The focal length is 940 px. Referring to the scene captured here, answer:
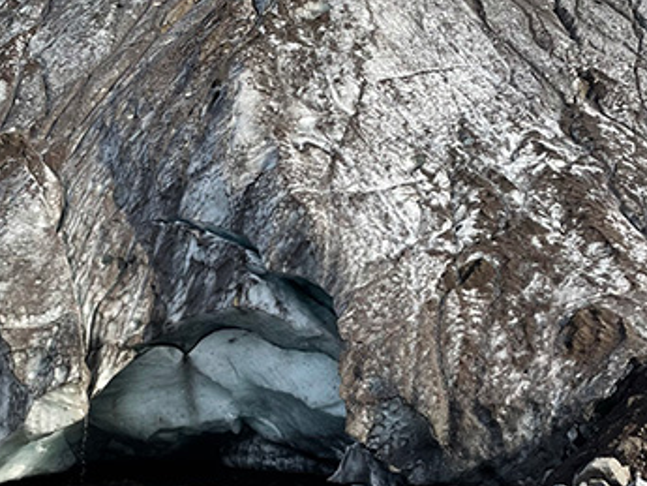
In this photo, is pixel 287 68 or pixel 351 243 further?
pixel 287 68

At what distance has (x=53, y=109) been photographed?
25138mm

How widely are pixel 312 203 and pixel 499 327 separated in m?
4.60

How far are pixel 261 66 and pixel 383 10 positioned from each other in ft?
14.6

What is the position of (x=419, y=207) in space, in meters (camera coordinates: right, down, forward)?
(1.95, -0.73, 20.48)

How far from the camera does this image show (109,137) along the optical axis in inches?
919

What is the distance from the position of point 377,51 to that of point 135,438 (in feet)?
37.2

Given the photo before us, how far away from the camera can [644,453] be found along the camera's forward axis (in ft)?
38.4

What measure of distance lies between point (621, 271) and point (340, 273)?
5120 millimetres

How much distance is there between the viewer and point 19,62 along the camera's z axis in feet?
89.0

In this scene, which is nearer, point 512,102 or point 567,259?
point 567,259

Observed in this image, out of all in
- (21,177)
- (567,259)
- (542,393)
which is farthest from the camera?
(21,177)

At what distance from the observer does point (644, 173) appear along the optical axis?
22126 millimetres

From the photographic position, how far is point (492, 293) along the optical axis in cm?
1815

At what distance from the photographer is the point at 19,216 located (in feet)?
69.5

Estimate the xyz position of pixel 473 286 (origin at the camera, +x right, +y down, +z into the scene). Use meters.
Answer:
(2.75, 0.83, 18.31)

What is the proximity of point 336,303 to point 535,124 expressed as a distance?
8.35 metres

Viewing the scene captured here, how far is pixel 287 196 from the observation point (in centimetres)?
1962

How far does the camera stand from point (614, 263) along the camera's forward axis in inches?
737

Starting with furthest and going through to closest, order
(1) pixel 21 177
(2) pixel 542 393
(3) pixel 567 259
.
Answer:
(1) pixel 21 177
(3) pixel 567 259
(2) pixel 542 393

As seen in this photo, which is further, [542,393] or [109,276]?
[109,276]

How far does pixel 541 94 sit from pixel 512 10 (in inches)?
180

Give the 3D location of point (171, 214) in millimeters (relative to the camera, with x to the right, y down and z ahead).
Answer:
(-3377, -631, 20798)
